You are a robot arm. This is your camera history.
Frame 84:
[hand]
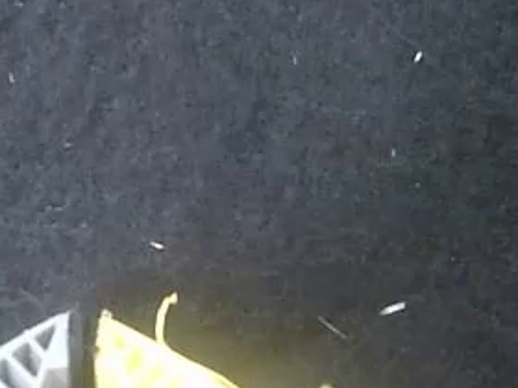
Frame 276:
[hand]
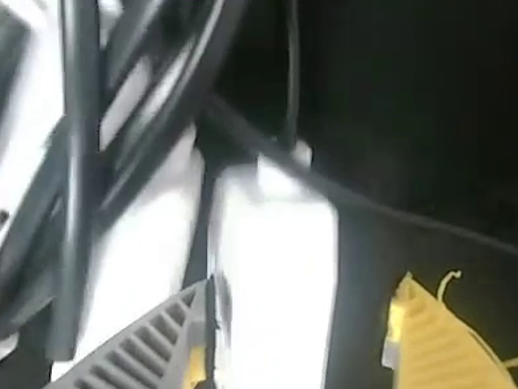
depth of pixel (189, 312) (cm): 11.6
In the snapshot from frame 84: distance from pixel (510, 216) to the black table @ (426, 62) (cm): 2.8
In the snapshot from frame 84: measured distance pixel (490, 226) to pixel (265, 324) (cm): 3.9
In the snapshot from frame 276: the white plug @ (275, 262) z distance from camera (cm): 11.0
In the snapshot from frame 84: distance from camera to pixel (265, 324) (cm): 13.3
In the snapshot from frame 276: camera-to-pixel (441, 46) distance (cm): 11.6
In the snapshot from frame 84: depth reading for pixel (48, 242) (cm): 13.2
